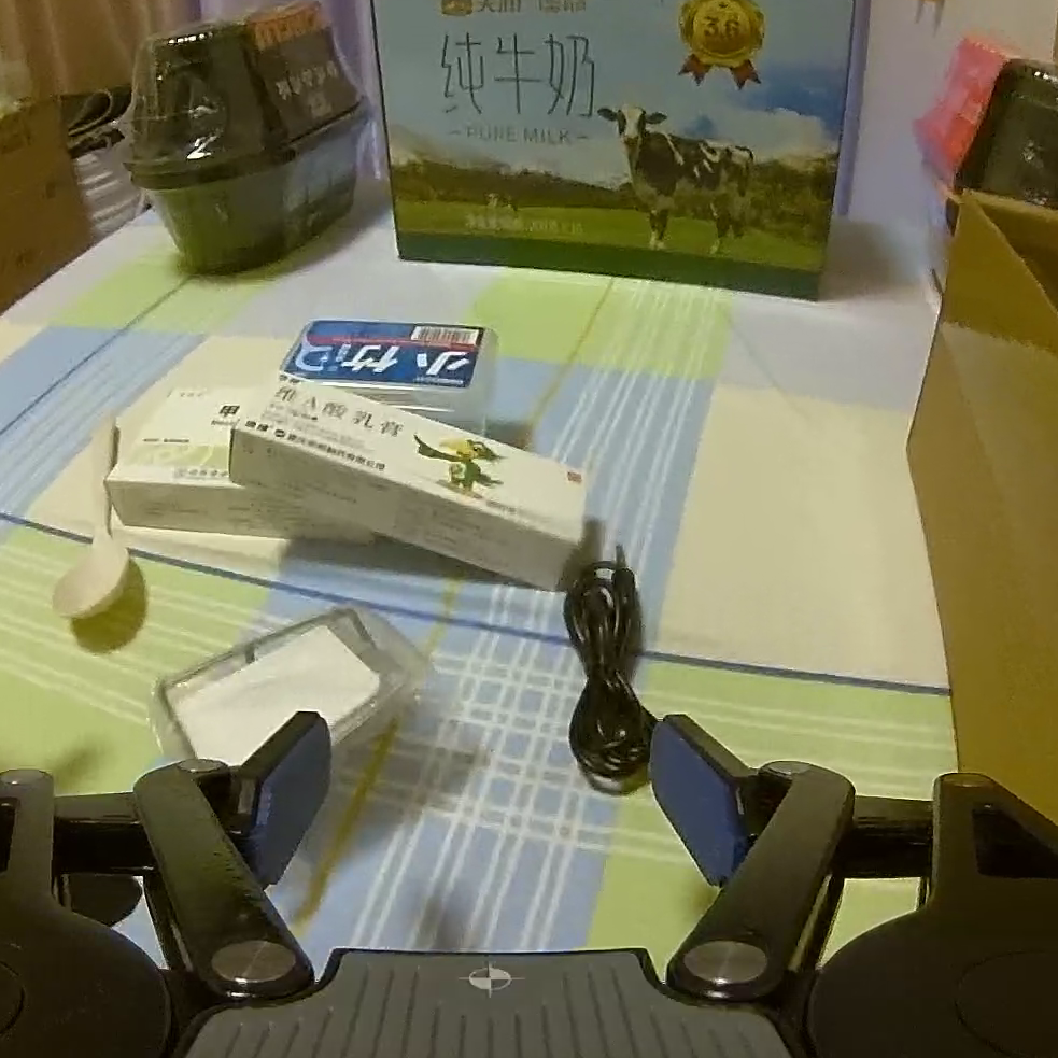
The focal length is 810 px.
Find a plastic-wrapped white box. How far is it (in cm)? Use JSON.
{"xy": [488, 504], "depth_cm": 27.3}
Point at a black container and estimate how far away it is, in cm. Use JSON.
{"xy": [249, 115], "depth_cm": 44.0}
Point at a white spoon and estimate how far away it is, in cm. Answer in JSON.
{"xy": [93, 581], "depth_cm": 30.0}
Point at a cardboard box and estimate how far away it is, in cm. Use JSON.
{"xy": [589, 115], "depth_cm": 41.2}
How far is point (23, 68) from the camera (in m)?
1.116
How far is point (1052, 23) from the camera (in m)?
0.410
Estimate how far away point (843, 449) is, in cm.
34.3
